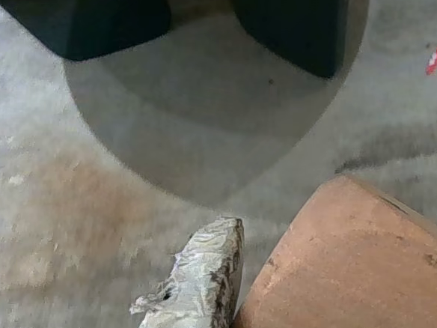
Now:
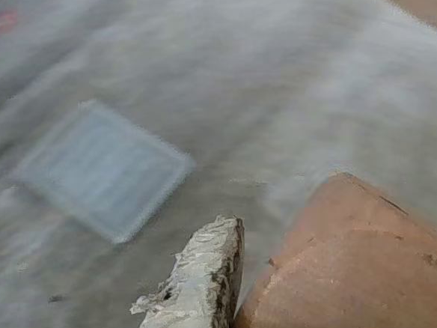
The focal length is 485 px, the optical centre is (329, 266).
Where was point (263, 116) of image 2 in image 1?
out of view
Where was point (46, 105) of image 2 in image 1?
[223, 111]
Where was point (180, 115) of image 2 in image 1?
[354, 166]
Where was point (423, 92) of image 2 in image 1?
out of view
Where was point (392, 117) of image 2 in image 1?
out of view
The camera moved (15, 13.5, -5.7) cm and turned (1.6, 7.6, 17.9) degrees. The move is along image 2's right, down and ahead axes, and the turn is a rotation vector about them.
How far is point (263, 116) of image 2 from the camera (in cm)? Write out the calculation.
In image 1: out of view, so can't triangulate
Depth ≈ 82.7 cm
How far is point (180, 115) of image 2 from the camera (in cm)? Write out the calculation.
In image 1: (354, 166)
Lens distortion: small
Corrected for the turn = (354, 166) rotated by (-1.6, -7.6, -17.9) degrees = (261, 186)
Shift in x = 261 - 180 = 81 px
Pixels from centre = 261 - 329 = -68 px
Depth = (focal length × move right - pixels from centre × move ahead) / shift = (485 × 15 - (-68) × (-5.7)) / 81 = (7275 - 387.6) / 81 = 6887.4 / 81 = 85.0 cm
